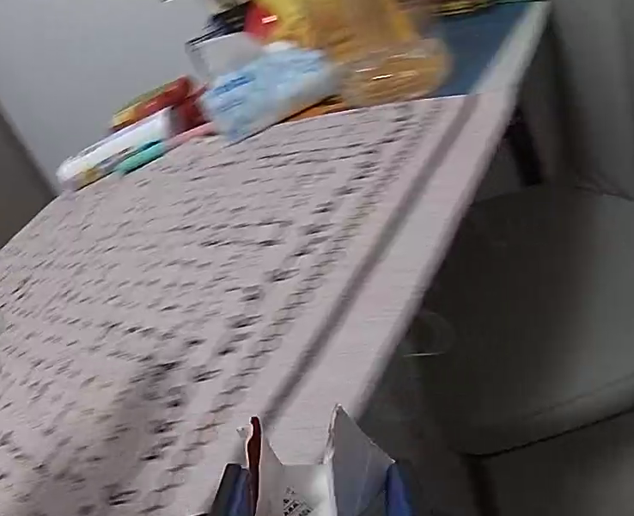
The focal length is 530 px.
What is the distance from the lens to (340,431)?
125 millimetres

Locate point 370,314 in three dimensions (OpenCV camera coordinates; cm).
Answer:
(2.6, 2.8, 25.9)

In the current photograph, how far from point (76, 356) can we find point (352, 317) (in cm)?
20.5

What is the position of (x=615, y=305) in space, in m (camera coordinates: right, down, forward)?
(0.360, 0.046, 0.565)

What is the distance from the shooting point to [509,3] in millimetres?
711

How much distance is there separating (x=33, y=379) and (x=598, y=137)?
30.96 inches

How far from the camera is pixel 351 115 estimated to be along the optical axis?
498mm

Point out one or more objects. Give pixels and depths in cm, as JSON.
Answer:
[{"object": "grey chair", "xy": [616, 232], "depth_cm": 66.1}]

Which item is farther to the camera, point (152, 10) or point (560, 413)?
point (152, 10)

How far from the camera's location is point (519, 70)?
465 millimetres

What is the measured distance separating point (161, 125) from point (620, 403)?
643 mm

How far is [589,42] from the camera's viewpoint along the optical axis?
0.651m

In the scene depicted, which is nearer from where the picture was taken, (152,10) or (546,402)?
(546,402)

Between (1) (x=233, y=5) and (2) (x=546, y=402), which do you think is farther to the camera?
(1) (x=233, y=5)

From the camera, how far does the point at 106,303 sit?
384mm

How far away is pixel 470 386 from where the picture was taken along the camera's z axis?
1.862 feet

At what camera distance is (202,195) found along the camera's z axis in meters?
0.478

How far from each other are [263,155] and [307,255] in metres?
0.206
